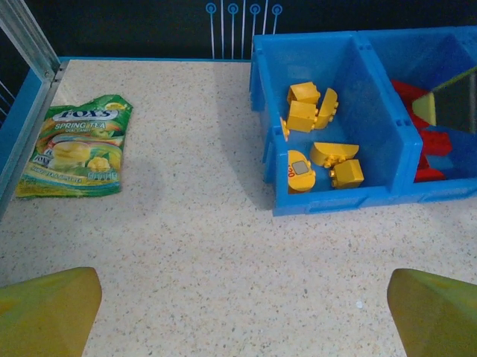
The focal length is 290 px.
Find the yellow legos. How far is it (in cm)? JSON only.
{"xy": [302, 116], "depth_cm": 43.5}
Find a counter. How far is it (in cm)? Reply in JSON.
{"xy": [187, 246], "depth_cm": 36.7}
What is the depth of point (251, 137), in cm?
45.5
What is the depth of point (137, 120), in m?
0.47
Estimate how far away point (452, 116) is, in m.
0.29
